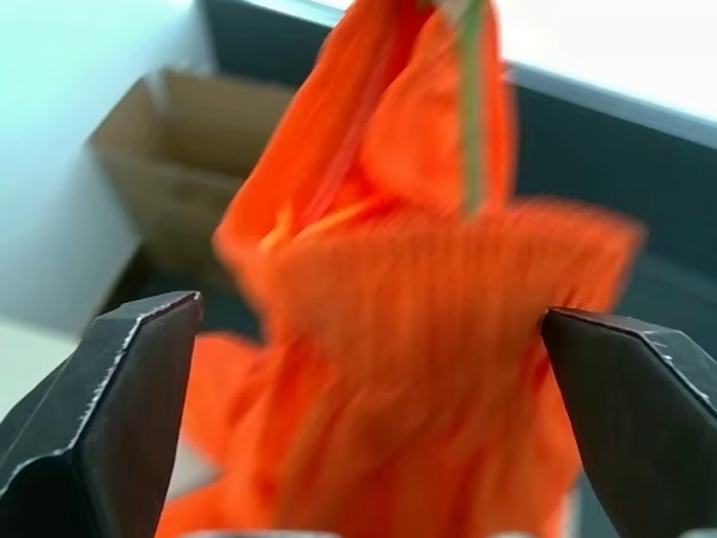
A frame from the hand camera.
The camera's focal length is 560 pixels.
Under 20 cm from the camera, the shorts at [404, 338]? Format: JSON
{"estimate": true}
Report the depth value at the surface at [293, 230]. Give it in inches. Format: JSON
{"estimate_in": 4.5}
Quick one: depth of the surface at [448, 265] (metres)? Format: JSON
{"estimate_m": 0.095}
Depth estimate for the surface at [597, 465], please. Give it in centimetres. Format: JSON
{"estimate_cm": 8.3}
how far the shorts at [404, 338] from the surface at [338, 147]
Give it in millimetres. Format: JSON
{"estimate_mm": 44}
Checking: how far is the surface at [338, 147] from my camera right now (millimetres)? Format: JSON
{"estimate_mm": 117}
